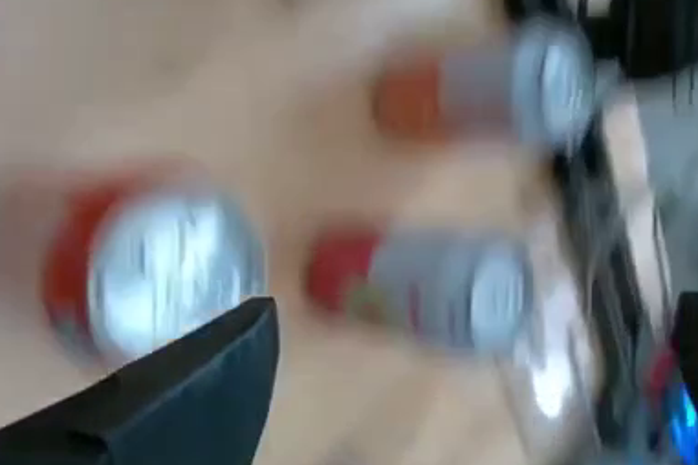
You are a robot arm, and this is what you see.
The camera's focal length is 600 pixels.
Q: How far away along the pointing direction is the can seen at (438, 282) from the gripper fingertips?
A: 0.157m.
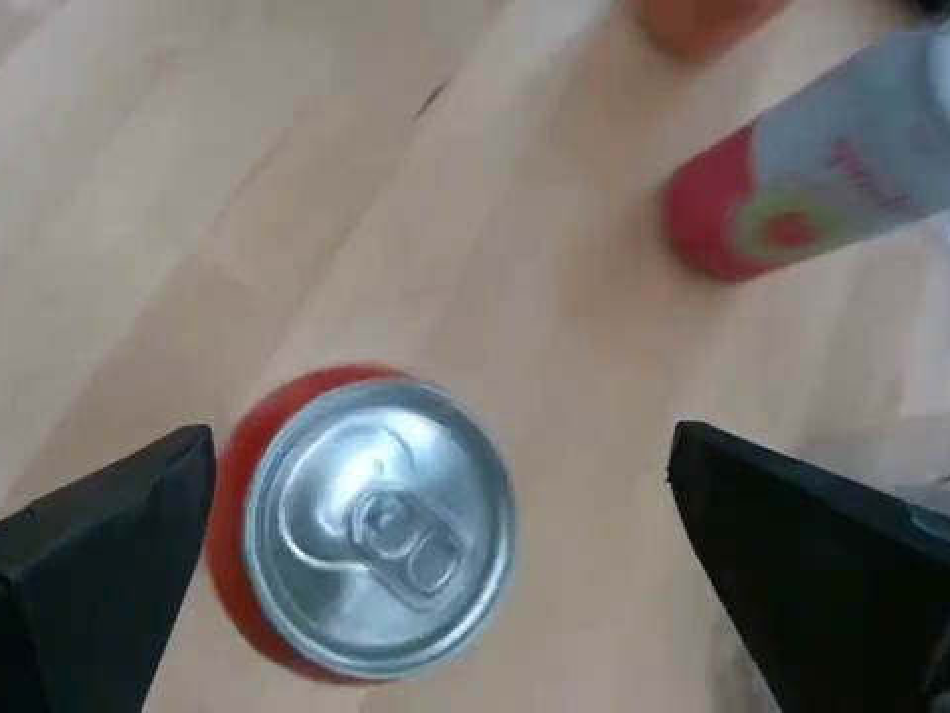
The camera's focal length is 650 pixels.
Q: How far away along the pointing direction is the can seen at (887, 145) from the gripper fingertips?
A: 0.131m.
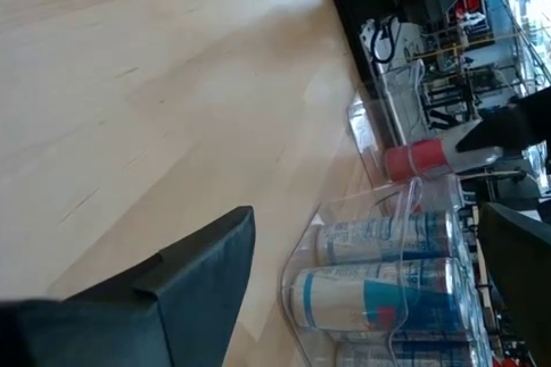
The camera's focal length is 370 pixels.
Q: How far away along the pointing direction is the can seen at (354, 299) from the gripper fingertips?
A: 0.131m.
